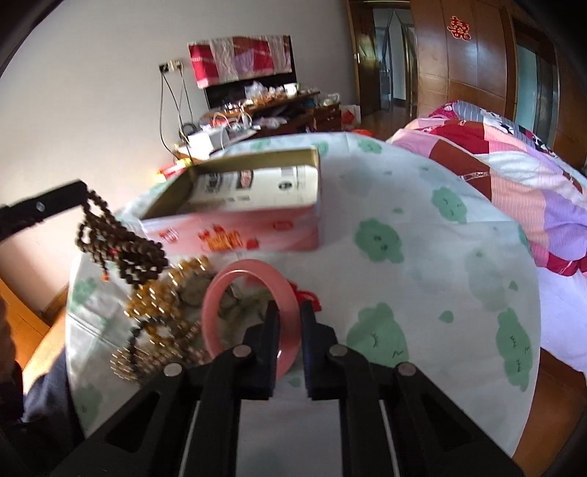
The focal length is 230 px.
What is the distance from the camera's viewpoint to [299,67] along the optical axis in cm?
163.1

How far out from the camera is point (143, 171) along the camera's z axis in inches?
48.56

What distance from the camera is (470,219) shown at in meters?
0.191

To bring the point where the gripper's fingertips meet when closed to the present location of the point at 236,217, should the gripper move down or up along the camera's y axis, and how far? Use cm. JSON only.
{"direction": "up", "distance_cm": 6.4}

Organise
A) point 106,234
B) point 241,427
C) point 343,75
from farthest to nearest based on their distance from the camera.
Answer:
point 343,75 > point 106,234 > point 241,427

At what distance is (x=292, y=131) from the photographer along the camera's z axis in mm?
1560

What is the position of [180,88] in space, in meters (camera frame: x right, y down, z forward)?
(-0.714, -1.084, 1.099)

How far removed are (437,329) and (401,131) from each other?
658 mm

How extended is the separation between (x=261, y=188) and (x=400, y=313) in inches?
9.27

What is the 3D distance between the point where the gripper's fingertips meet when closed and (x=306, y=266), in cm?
7.2

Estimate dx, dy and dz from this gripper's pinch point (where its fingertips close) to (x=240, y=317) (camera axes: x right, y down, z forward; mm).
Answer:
(-35, 13, 28)

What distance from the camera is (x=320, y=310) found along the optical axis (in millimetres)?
161

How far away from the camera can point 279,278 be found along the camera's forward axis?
118 millimetres

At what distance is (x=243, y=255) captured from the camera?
0.709 ft

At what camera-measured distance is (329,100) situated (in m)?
1.600

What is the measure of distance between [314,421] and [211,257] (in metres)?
0.176

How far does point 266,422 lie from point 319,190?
7.34 inches

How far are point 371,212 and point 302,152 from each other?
127mm

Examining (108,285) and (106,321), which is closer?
(106,321)

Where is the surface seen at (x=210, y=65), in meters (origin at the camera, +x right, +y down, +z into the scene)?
(-0.491, -1.184, 1.020)

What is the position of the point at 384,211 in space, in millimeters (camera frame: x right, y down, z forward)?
(109, -43, 231)

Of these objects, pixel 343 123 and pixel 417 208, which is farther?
pixel 343 123

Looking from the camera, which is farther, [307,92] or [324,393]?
[307,92]

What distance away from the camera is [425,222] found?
206 mm

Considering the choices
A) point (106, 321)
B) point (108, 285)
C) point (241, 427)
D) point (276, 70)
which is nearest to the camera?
point (241, 427)

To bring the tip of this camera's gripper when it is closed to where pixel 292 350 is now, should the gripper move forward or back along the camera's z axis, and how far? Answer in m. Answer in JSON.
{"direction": "back", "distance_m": 0.023}

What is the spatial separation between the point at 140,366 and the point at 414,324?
0.207 m
